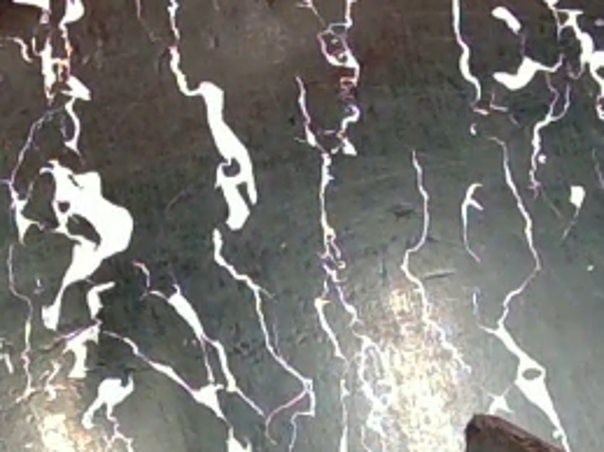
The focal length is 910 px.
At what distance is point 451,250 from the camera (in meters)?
0.332

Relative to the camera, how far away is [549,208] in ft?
1.108

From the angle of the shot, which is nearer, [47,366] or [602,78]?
[47,366]

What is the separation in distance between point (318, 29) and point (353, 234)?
7.4 cm

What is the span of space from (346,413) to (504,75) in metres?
0.133

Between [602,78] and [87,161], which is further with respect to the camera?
[602,78]

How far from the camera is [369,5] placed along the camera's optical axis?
1.100 feet

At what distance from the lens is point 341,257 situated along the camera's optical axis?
0.327 m

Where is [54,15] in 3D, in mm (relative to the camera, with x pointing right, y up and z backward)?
(-88, 74, -322)

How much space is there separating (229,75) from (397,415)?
135mm

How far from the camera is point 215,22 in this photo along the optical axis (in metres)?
0.328

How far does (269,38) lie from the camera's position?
330mm

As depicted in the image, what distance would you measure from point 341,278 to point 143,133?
87mm

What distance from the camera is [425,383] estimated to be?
32.8 centimetres

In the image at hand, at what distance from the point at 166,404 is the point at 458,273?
114mm

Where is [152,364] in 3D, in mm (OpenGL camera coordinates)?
(-53, -49, -316)

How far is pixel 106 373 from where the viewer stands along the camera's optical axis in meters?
0.314

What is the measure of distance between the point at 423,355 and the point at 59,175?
0.473 ft

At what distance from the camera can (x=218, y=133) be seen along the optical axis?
1.067ft

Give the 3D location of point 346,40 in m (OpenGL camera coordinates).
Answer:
(0.015, 0.065, -0.333)

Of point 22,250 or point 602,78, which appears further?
point 602,78
